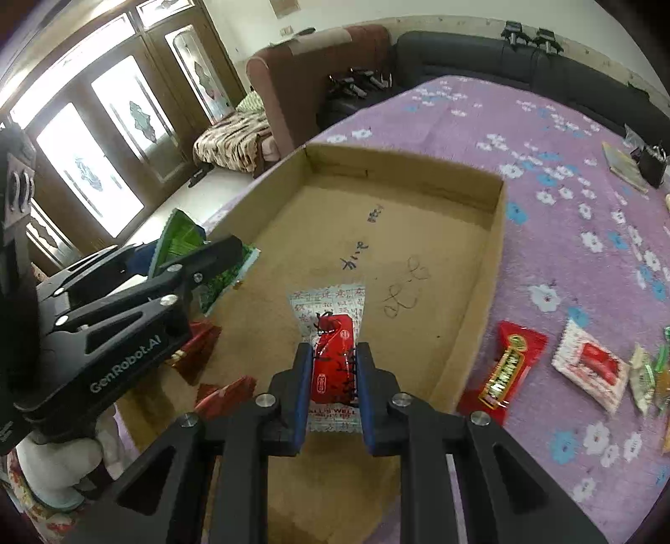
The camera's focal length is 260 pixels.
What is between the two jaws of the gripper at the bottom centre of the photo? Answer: A small red-and-white wrapped packet is between the jaws.
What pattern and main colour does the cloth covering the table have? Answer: Purple with flowers
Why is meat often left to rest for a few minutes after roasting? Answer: Resting helps the meat keep its juices when it is cut.
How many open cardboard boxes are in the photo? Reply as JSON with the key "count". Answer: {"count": 1}
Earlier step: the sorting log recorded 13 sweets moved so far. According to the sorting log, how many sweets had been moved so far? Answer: 13 sweets
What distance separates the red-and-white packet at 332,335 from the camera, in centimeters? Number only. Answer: 11.5
